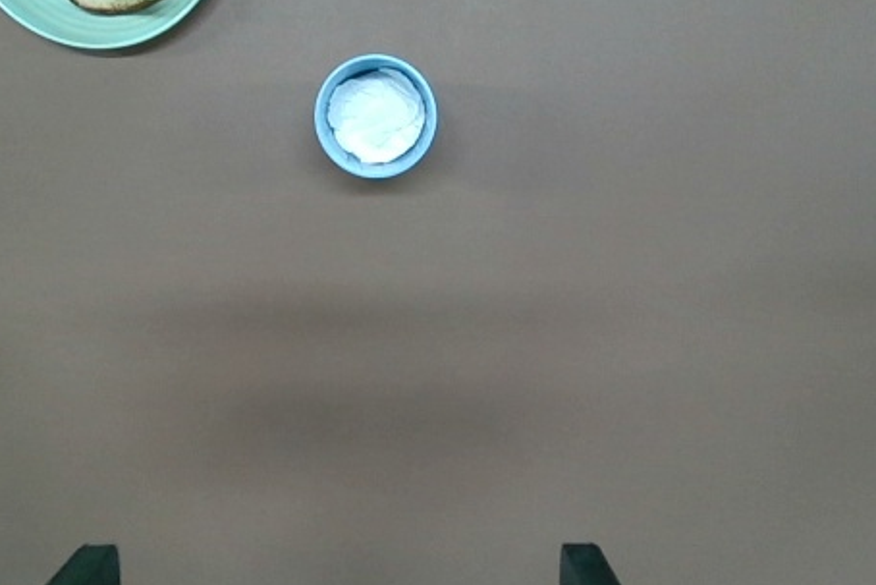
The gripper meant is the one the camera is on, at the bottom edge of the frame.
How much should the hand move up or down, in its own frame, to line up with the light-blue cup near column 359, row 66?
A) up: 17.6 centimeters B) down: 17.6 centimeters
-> A
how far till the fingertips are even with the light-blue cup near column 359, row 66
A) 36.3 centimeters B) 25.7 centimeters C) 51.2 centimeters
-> A
